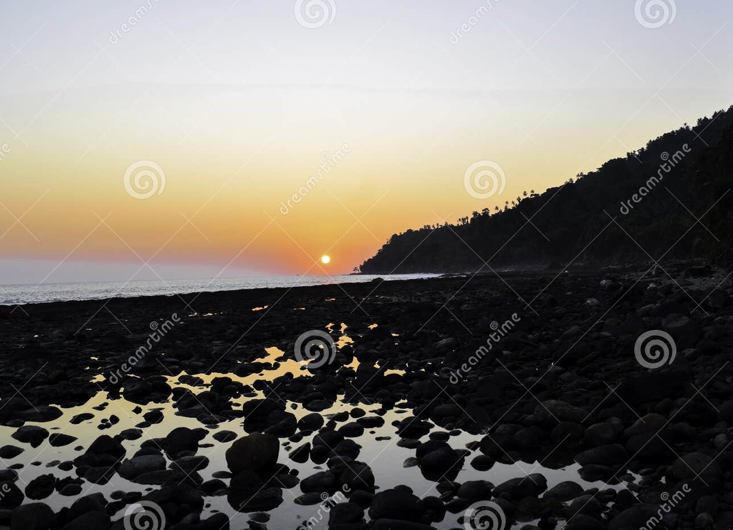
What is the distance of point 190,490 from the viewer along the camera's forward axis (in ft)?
20.7

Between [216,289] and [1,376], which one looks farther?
[216,289]

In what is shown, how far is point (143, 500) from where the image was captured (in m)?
6.10

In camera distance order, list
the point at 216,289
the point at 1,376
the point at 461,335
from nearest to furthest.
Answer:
the point at 1,376 → the point at 461,335 → the point at 216,289

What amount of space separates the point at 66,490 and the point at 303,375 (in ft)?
22.5

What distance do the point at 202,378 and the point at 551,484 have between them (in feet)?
31.4

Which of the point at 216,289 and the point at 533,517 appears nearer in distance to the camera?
the point at 533,517

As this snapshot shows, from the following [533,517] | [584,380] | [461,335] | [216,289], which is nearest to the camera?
[533,517]

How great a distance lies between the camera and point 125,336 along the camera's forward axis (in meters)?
21.3

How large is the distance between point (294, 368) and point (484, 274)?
219ft

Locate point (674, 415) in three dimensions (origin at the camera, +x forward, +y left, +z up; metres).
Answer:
(7.67, -4.50, -2.20)

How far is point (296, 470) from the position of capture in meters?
7.14

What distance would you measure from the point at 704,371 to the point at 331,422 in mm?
7070

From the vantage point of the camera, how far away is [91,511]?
5.65 m

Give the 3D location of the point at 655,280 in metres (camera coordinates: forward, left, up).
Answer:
(29.32, -16.04, -0.84)

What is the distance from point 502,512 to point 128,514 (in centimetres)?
385

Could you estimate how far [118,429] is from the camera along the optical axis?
30.8 ft

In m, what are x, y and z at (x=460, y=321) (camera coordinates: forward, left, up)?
(20.72, -3.60, -2.15)

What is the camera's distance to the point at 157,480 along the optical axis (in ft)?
22.7

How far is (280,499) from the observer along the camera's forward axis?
6273 millimetres

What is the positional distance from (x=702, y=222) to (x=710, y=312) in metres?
38.5

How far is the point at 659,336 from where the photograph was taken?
12.3 meters

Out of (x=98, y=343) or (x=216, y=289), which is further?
(x=216, y=289)
